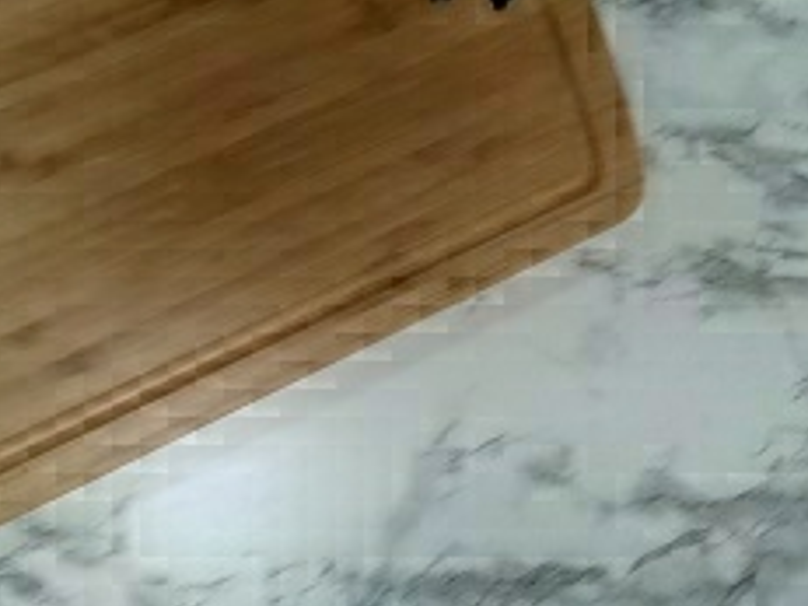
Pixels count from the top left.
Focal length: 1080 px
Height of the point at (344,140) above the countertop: 1.5 cm
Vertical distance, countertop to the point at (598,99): 1.7 cm
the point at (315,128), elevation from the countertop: 1.5 cm
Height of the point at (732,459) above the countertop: 0.0 cm
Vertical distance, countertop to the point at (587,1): 1.6 cm
